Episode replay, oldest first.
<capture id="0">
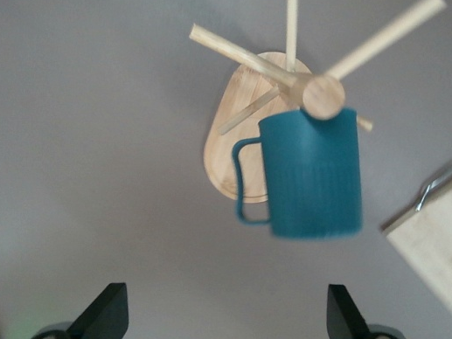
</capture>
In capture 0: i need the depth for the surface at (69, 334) 4.7 inches
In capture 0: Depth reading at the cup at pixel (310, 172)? 9.5 inches
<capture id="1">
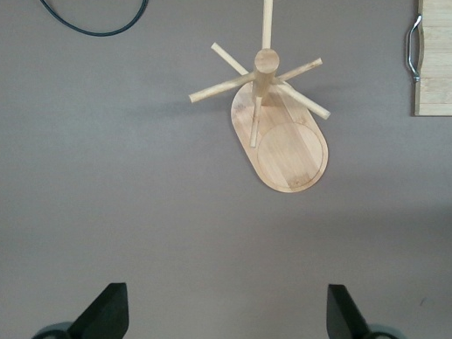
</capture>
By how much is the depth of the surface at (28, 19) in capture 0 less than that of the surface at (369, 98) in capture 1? 5.6 inches
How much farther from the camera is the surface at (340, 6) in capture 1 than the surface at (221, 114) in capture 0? 4.8 inches
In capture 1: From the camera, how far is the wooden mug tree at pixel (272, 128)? 24.0 inches
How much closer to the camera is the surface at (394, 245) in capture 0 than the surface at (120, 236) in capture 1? 5.3 inches
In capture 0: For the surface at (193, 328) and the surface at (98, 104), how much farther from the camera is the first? 4.2 inches
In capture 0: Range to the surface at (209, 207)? 20.8 inches
